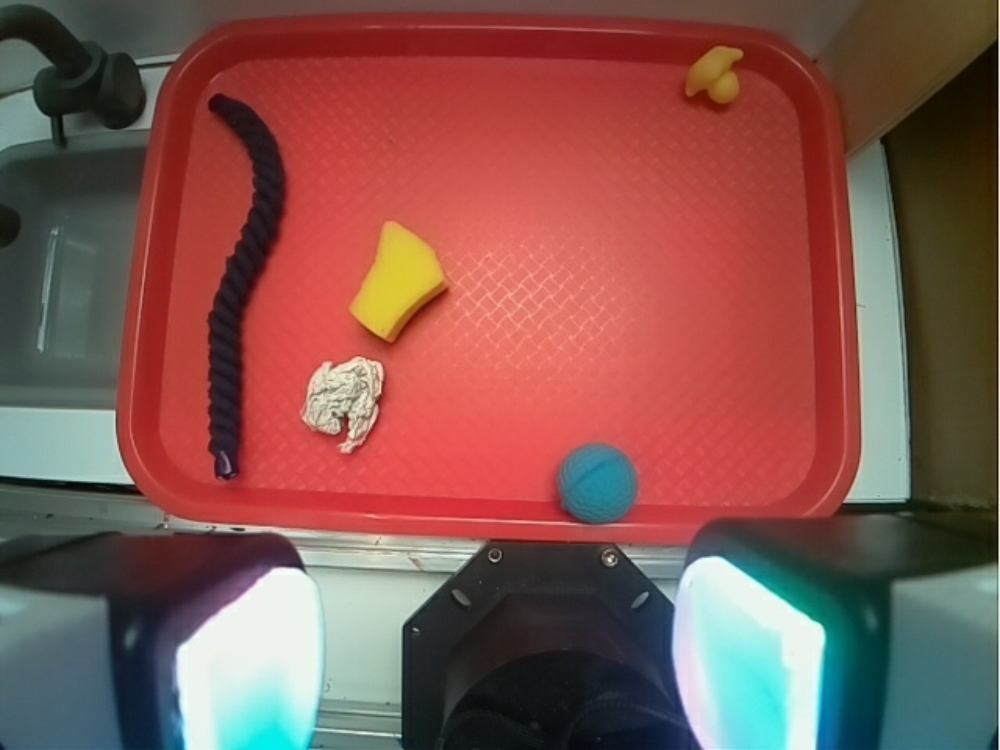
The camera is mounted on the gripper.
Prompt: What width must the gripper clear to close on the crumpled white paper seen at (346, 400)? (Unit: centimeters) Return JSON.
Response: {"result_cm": 4.3}

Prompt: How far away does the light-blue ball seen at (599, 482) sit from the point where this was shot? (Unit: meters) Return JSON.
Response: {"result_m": 0.290}

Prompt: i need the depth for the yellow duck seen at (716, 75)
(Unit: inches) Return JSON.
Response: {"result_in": 12.5}

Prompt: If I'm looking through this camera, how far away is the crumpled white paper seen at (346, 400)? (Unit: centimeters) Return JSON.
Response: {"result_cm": 30.2}

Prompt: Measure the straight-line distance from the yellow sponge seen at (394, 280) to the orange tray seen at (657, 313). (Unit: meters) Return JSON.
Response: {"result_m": 0.161}

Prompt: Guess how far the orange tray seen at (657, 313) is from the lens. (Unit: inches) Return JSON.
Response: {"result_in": 12.5}

